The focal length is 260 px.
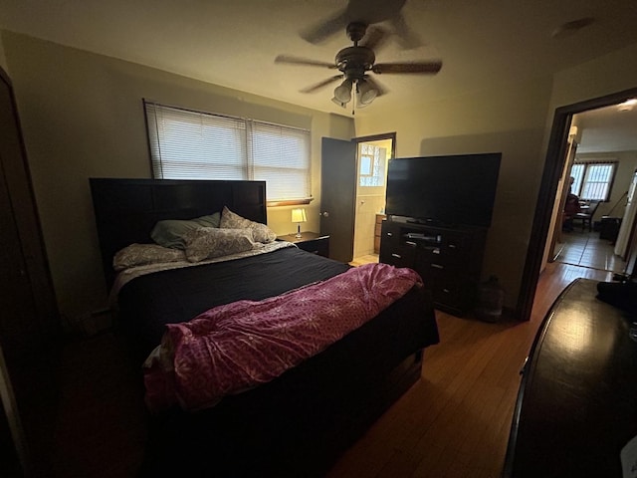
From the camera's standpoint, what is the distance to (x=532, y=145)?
2.58m

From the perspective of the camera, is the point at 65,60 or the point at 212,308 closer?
the point at 212,308

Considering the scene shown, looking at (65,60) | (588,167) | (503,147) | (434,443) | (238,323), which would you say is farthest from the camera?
(588,167)

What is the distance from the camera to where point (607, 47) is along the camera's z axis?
192cm

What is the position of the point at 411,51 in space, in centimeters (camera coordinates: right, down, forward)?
(74, -148, 204)

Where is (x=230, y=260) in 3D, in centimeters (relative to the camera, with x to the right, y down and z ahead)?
(-82, 20, 241)

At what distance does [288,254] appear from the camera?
2623 millimetres

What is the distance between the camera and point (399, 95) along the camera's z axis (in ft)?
10.1

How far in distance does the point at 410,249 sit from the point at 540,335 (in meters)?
2.21

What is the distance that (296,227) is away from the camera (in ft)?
12.8

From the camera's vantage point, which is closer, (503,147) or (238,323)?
(238,323)

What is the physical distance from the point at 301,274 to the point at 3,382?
1.52 m

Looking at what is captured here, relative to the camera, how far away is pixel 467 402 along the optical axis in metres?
1.74

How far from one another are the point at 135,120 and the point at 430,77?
9.46 ft

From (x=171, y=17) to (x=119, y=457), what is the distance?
265 cm

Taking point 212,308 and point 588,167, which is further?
point 588,167

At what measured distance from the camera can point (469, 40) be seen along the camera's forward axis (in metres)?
1.86

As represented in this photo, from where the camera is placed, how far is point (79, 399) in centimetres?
172

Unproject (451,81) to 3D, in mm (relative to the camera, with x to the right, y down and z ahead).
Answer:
(1343, -1594, 2615)

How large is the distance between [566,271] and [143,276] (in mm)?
5806

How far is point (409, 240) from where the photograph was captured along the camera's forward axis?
3188 mm

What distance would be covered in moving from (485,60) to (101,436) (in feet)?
12.4

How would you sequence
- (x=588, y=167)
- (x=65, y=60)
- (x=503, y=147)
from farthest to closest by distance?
1. (x=588, y=167)
2. (x=503, y=147)
3. (x=65, y=60)
